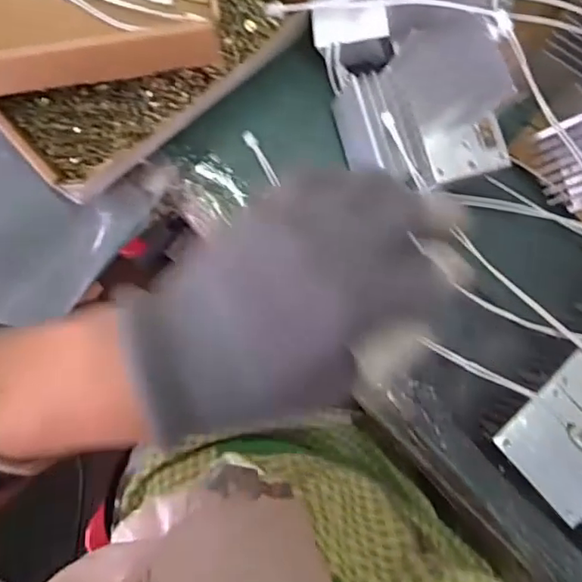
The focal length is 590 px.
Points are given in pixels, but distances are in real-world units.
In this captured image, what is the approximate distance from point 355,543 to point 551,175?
0.270m

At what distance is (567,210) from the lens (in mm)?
414

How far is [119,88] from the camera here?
0.403 metres

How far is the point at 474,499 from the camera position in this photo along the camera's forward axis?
0.419 m

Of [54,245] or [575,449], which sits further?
[54,245]

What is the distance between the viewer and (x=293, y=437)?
1.854 feet

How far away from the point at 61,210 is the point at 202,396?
0.266m

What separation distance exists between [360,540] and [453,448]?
11.8 cm

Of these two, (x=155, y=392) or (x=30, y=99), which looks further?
(x=30, y=99)

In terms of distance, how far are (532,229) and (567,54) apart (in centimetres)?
13.0

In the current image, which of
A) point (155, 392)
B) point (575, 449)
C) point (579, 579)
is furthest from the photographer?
point (579, 579)

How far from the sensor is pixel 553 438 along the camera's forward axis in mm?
372

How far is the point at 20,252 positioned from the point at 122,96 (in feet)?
0.432

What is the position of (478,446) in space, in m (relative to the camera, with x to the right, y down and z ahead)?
(0.131, 0.107, 0.422)

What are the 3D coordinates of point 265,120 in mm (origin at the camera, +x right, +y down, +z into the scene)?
(-19, -128, 433)

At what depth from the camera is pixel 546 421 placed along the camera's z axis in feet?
1.221

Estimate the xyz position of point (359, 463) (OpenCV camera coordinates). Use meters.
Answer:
(0.065, 0.157, 0.568)

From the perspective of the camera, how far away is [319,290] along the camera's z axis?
0.202 metres

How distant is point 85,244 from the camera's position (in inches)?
16.57

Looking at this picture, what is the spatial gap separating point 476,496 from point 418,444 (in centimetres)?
5.1

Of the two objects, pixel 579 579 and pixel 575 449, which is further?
pixel 579 579

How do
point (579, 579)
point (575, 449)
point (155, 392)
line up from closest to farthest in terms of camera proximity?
1. point (155, 392)
2. point (575, 449)
3. point (579, 579)

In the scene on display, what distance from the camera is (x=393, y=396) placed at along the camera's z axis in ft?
1.379
